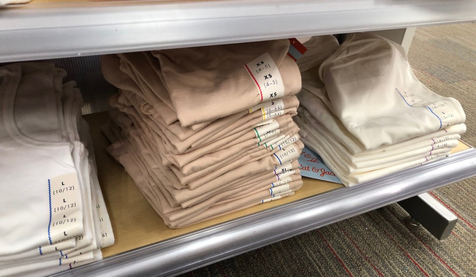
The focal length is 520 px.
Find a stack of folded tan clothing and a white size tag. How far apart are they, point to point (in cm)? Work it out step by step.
Stack of folded tan clothing: pixel (207, 127), depth ≈ 71.8 cm
White size tag: pixel (64, 208), depth ≈ 66.7 cm
Offset in the image plane ≈ 20.9 cm
Depth offset = 71.8 − 66.7 = 5.1 cm
Straight-line distance = √(offset in the image plane² + depth offset²) = √(20.9² + 5.1²) = 21.5 cm
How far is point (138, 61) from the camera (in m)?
0.732
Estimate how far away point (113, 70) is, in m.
0.785
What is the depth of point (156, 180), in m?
0.785
